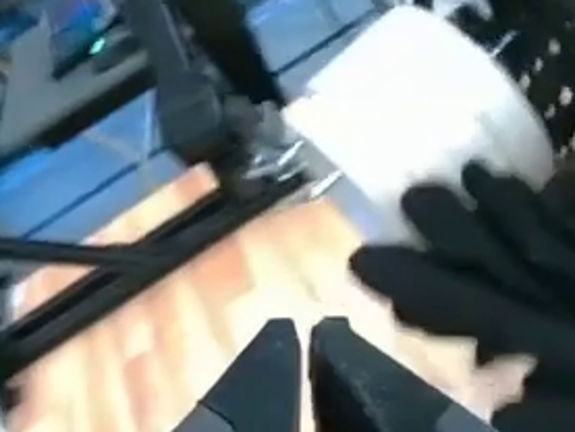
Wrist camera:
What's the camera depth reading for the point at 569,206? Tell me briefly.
Roughly 21.2cm from the viewpoint.

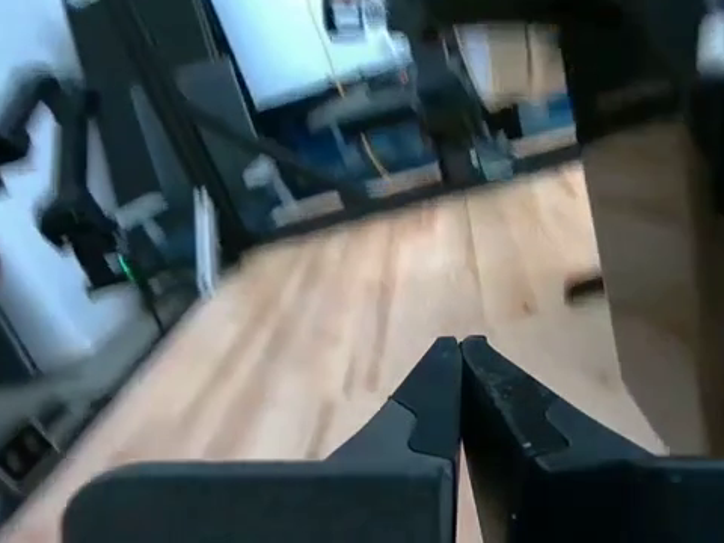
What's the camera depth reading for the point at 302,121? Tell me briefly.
Roughly 311.7cm from the viewpoint.

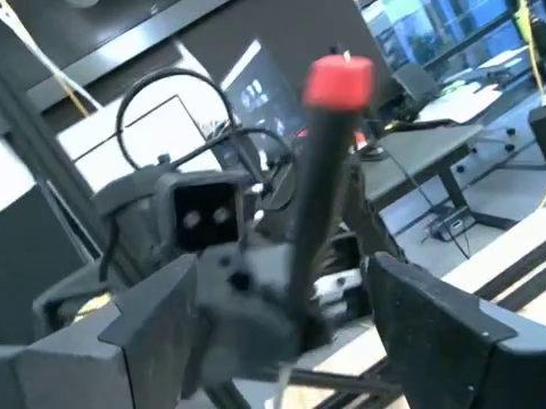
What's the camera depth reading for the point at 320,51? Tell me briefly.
Roughly 315.3cm from the viewpoint.

